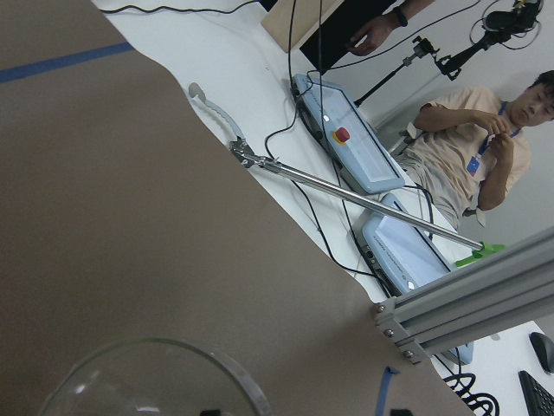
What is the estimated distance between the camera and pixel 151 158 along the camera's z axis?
32.7cm

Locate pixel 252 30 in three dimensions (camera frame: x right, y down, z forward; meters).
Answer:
(-0.052, -0.379, 0.852)

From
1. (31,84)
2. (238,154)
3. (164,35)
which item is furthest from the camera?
(164,35)

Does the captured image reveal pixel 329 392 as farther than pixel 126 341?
Yes

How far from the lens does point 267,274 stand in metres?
0.346

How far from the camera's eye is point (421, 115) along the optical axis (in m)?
1.707

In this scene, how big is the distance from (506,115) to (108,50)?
175.7 centimetres

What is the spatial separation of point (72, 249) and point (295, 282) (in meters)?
0.191

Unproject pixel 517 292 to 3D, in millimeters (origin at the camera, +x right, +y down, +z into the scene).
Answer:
(201, 69, 336)

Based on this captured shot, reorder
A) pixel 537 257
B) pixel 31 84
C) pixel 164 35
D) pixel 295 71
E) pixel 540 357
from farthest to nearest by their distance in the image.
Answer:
1. pixel 540 357
2. pixel 295 71
3. pixel 164 35
4. pixel 537 257
5. pixel 31 84

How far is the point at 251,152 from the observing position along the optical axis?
590mm

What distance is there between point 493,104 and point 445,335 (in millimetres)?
1652

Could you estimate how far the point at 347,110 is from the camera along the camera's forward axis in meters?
0.880

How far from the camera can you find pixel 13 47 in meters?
0.291

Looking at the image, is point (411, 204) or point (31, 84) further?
point (411, 204)

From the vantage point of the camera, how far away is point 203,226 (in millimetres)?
327

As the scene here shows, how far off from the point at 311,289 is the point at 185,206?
0.458 feet

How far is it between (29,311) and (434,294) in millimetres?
320

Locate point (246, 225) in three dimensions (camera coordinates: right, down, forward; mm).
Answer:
(-28, 14, 361)

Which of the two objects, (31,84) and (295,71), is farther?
(295,71)

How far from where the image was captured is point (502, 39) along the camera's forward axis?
808 millimetres

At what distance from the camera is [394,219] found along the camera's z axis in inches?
29.58

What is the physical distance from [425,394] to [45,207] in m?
0.382
